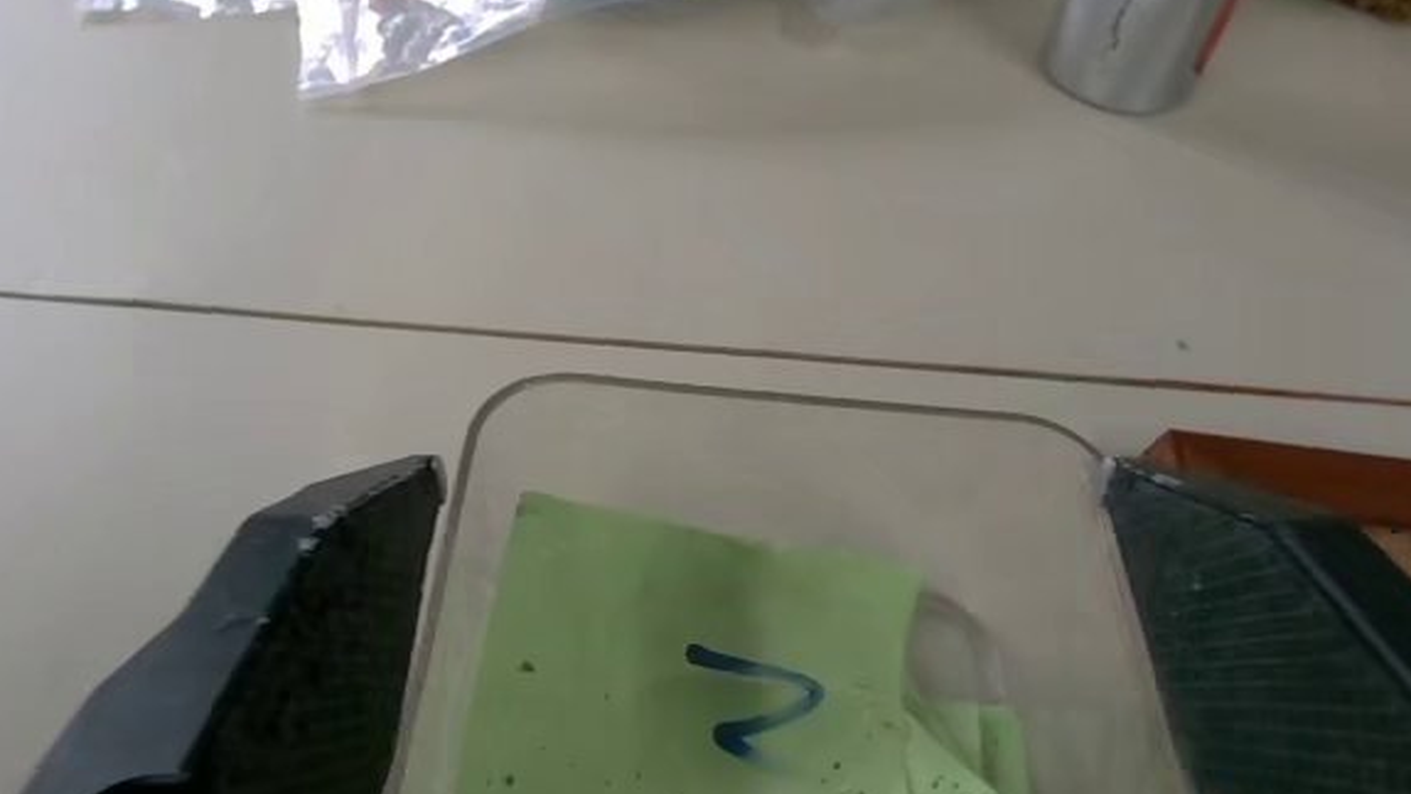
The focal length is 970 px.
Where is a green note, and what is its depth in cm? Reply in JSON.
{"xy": [630, 630], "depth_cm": 15.2}
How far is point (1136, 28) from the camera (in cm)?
26.9
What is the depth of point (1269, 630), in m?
0.072
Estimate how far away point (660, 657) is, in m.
0.152
